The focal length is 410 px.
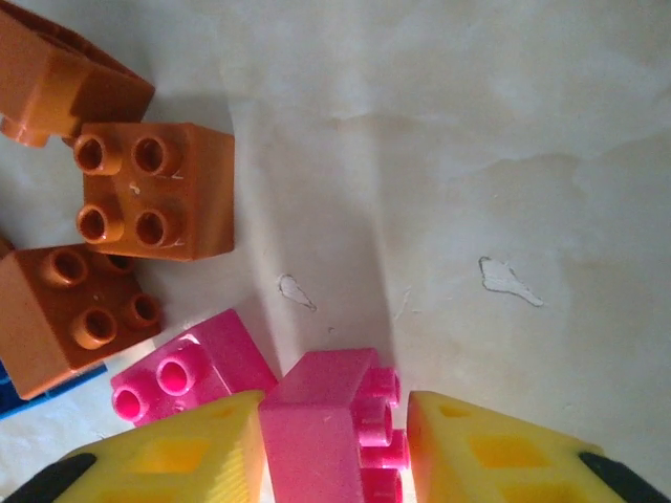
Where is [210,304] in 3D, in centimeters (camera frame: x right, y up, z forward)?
(-3.6, -1.4, 11.8)

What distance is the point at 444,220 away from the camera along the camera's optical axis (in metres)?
0.098

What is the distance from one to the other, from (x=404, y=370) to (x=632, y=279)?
2.19 inches

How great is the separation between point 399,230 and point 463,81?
0.037 meters

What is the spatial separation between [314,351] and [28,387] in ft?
0.226

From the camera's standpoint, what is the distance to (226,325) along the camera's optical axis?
0.359ft

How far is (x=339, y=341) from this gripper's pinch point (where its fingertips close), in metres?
0.020

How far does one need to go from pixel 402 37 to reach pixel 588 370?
88mm

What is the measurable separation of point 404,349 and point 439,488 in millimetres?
38

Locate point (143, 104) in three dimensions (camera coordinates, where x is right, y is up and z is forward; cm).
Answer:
(-5.3, 4.2, 11.3)

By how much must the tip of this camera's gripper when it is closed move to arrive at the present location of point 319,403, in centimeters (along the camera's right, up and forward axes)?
(-0.4, 0.7, -1.5)

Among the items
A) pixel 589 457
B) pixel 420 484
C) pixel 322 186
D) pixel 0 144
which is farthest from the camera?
pixel 0 144

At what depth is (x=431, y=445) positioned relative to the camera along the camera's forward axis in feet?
0.243

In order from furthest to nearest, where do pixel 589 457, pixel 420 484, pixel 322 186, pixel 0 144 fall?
pixel 0 144, pixel 322 186, pixel 420 484, pixel 589 457

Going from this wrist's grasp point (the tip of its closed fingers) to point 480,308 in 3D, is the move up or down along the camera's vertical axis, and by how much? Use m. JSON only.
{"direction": "up", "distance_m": 0.023}

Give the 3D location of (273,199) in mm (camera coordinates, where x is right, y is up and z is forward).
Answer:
(-16, 15, 109)

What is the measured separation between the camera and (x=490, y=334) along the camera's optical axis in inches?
3.88

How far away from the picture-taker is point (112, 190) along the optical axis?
97 mm

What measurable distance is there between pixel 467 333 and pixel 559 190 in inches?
1.53

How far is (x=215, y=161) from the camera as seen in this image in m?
0.101

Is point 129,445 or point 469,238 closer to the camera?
point 129,445

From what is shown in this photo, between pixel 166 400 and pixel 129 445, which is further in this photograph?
pixel 166 400

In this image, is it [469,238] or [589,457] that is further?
[469,238]

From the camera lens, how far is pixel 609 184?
0.088m

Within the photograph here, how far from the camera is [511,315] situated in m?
0.097

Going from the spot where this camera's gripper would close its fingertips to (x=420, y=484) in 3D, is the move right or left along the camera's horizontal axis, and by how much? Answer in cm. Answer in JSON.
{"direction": "right", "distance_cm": 1.7}

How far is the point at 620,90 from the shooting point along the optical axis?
0.085 m
